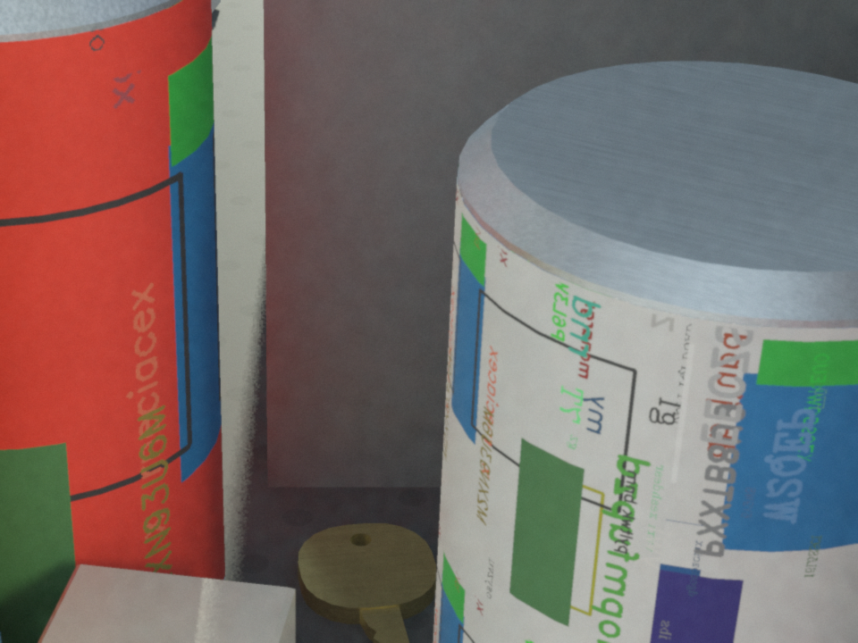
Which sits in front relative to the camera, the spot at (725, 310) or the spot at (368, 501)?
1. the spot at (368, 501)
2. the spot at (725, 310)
2.
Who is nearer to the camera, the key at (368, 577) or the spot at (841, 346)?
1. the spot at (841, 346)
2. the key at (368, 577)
1.
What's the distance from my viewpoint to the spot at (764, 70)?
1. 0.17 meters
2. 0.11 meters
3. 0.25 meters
3.
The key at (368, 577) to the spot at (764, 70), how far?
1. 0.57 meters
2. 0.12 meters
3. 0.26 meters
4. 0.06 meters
2.
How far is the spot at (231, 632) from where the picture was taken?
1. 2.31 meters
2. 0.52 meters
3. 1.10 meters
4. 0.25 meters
4.
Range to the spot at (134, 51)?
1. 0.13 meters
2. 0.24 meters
2.
